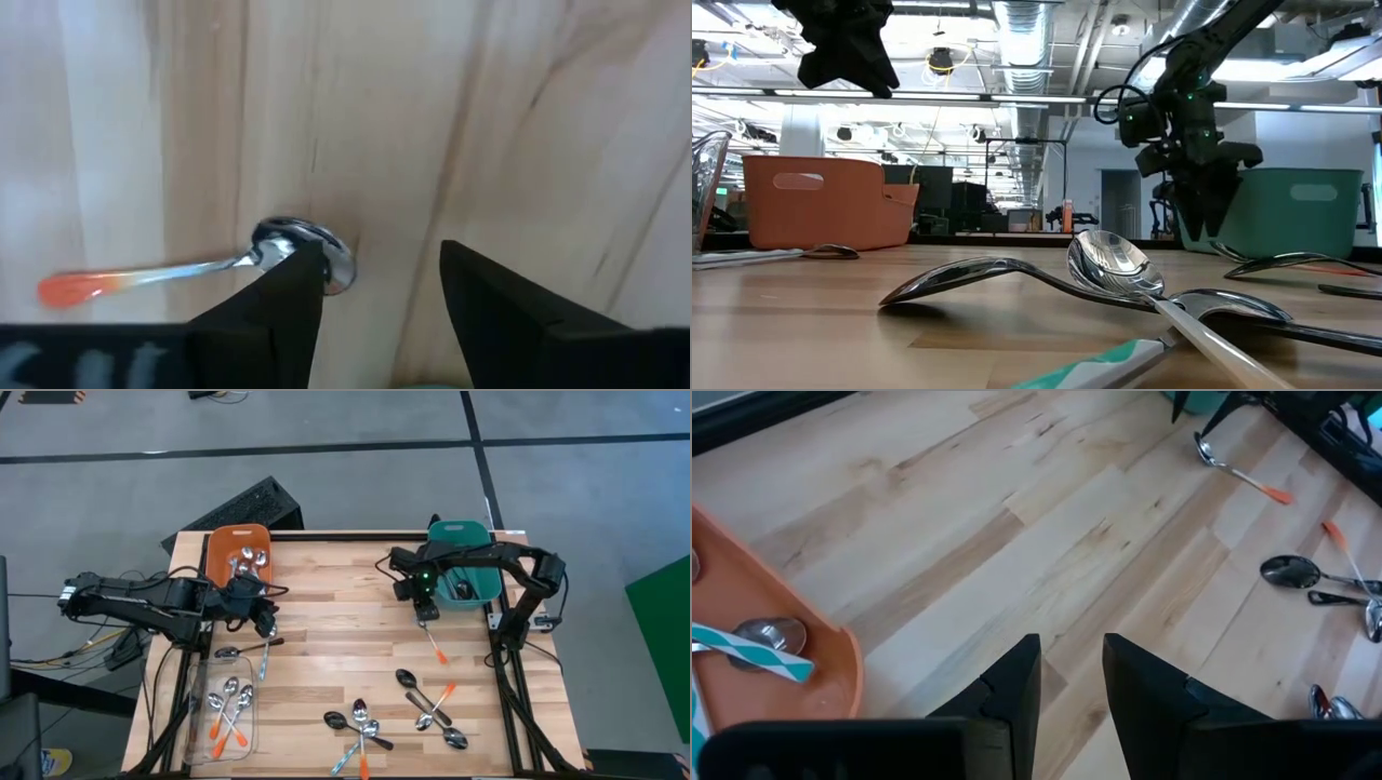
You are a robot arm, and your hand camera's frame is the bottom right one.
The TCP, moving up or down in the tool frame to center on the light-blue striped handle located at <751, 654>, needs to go 6.5 centimeters down.
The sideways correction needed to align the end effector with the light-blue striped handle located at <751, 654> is 20.4 centimeters to the left.
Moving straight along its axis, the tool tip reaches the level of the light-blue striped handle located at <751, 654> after 10.6 centimeters.
